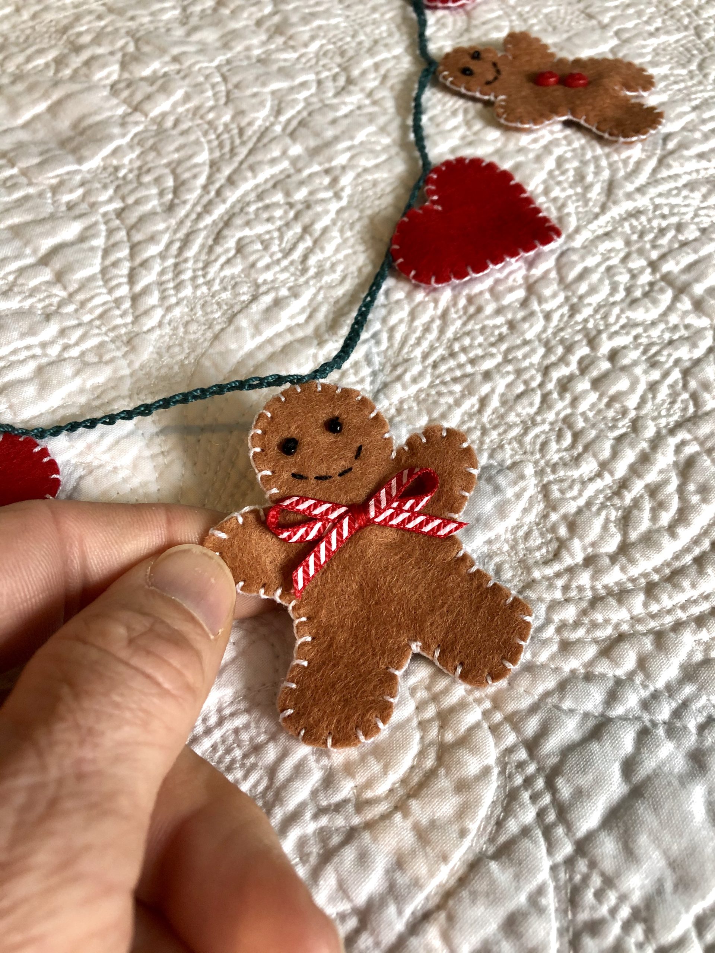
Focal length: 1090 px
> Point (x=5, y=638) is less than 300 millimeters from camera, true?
Yes.
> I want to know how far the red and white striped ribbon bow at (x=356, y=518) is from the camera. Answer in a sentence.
The camera is separated from the red and white striped ribbon bow at (x=356, y=518) by 20.8 centimeters.
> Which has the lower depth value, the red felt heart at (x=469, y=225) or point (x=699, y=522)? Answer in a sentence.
Between the red felt heart at (x=469, y=225) and point (x=699, y=522), the one closer to the camera is point (x=699, y=522).
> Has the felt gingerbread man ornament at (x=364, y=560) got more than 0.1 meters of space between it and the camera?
Yes.
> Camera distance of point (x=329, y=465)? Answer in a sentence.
The distance between the lens and point (x=329, y=465) is 21.1 centimeters.
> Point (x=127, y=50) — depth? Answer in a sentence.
Point (x=127, y=50) lies at roughly 31.2 centimeters from the camera.
